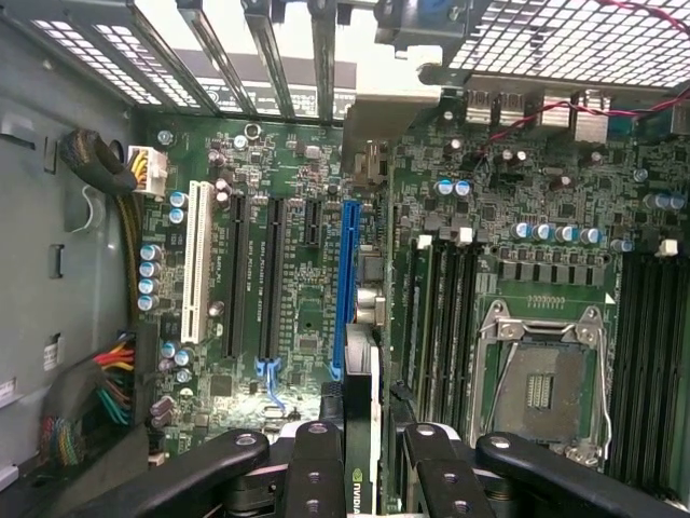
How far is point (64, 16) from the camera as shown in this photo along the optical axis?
0.134 m

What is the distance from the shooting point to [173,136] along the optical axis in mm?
233

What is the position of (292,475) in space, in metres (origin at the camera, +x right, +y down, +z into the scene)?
(-0.010, 0.043, 0.085)

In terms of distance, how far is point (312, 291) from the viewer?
0.238 metres

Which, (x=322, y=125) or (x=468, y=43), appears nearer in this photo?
(x=468, y=43)

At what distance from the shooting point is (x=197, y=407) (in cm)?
23.7

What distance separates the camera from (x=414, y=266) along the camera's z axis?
9.37 inches

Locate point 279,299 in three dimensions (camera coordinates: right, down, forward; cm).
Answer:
(-3.6, 2.0, 23.6)

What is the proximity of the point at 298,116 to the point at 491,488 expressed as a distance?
0.195 m

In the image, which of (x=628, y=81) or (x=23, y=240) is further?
(x=628, y=81)

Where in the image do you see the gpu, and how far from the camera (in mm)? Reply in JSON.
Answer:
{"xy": [362, 389], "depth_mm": 133}

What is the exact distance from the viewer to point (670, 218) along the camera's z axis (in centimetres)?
24.4

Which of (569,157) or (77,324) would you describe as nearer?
(77,324)

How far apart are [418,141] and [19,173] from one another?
185 mm

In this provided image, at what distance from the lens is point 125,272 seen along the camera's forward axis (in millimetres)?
231

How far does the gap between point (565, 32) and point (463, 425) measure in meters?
0.199

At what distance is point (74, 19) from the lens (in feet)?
0.447

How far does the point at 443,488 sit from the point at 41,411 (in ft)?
0.555

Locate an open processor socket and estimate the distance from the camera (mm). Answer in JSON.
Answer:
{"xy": [544, 379], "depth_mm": 243}
